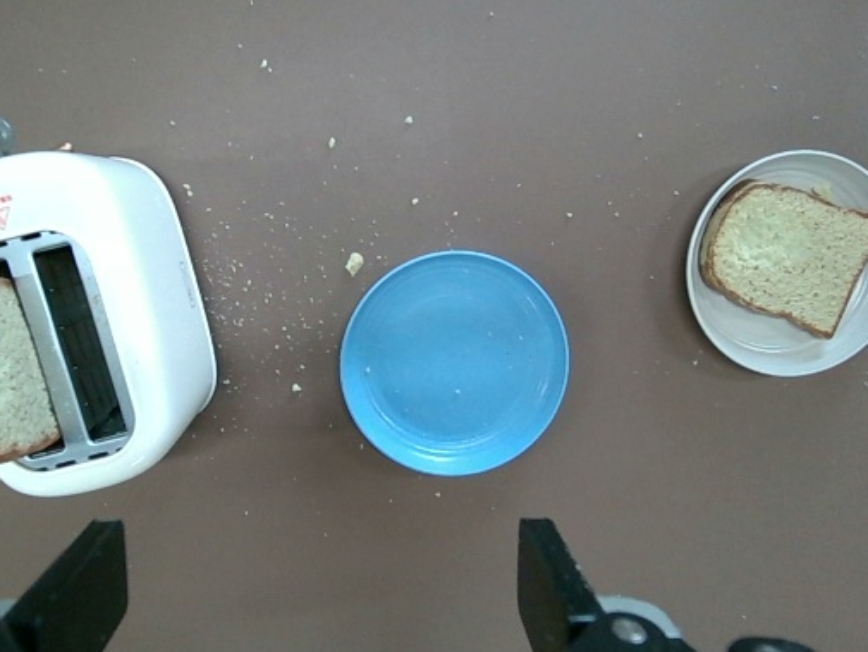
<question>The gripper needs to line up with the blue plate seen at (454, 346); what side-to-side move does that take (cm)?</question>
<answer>Right 8.7 centimetres</answer>
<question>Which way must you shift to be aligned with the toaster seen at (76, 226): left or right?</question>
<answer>Left</answer>
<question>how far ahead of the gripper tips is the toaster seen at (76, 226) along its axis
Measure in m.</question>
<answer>0.253 metres</answer>
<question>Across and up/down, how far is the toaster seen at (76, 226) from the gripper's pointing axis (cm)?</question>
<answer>Left 16.9 centimetres / up 7.4 centimetres</answer>
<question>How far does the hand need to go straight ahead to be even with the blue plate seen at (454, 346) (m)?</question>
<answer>0.422 metres</answer>
